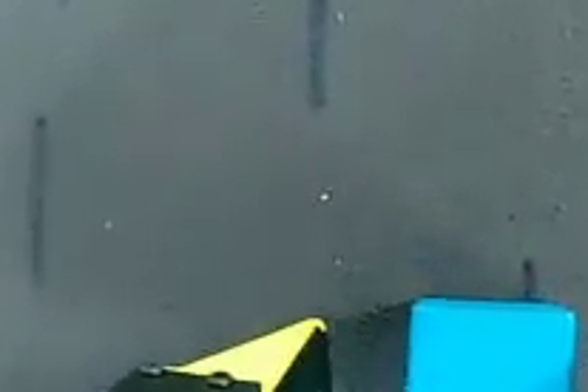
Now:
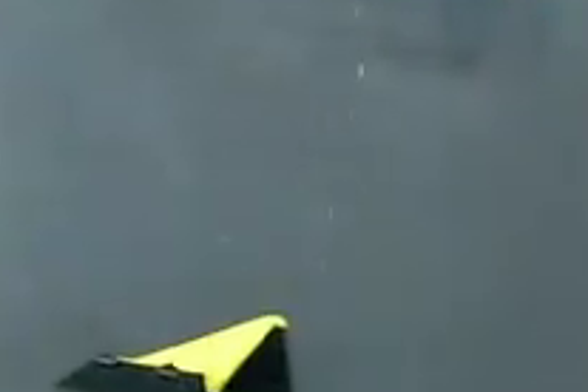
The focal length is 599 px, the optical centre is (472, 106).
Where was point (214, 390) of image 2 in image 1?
on the gripper
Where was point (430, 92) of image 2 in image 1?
out of view
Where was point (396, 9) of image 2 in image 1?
out of view
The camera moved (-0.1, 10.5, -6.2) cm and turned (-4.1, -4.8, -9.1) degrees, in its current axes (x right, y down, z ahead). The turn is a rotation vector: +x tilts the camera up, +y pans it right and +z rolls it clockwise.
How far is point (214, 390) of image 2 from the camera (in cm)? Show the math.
In image 1: it moves with the camera, so can't triangulate
Estimated depth ≈ 7.4 cm
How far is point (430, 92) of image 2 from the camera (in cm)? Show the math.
In image 1: out of view, so can't triangulate
Estimated depth ≈ 18.5 cm
